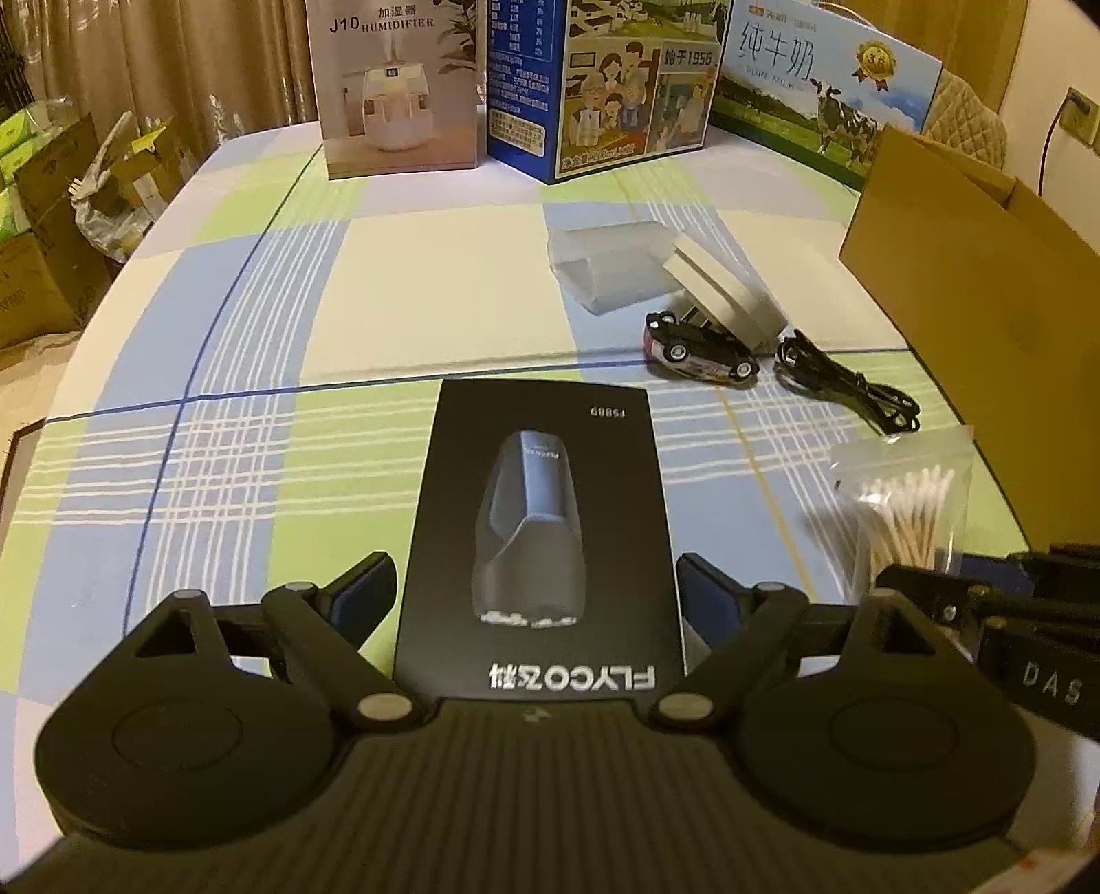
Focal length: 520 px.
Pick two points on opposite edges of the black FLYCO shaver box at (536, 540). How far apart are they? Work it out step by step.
Physical size ≈ 7.2 cm
Edge pixels: (413, 537), (669, 544)
Size in pixels = √((669 − 413)² + (544 − 537)²) = 256 px
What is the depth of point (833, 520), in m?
0.204
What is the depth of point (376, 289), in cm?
28.8
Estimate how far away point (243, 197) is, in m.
0.368
